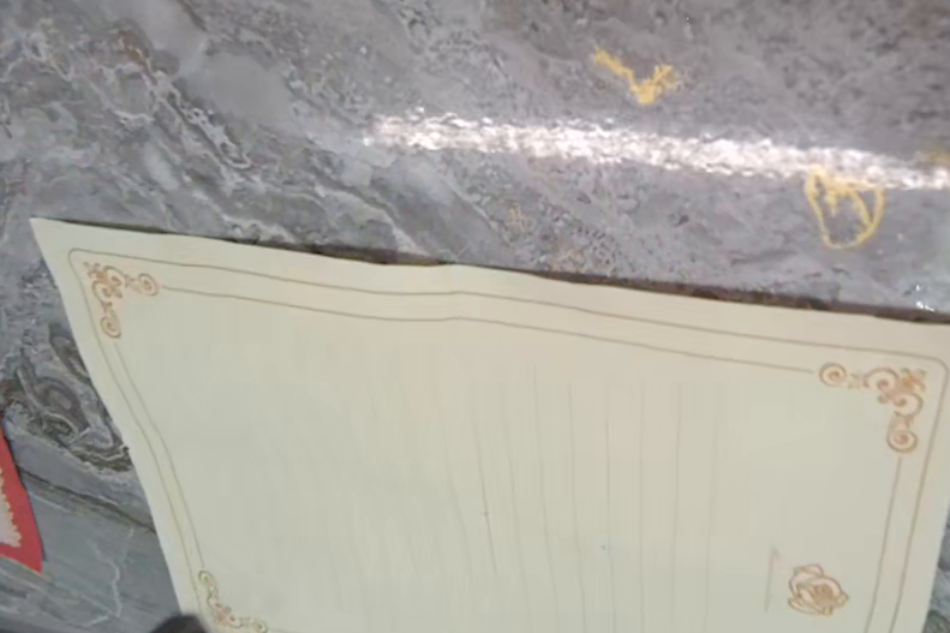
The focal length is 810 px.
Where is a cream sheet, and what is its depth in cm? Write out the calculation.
Pixel: (488, 481)
Edge pixels: (134, 457), (938, 549)
Size in pixels = sqrt((938 - 134)**2 + (549 - 457)**2) = 809 px
True size ~ 20.9 cm
Distance from the camera = focal length * true size / size in pixels = 810 * 20.9 / 809 = 20.9 cm
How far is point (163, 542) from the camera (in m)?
0.243
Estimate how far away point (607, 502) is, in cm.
19.4
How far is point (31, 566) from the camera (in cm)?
26.7
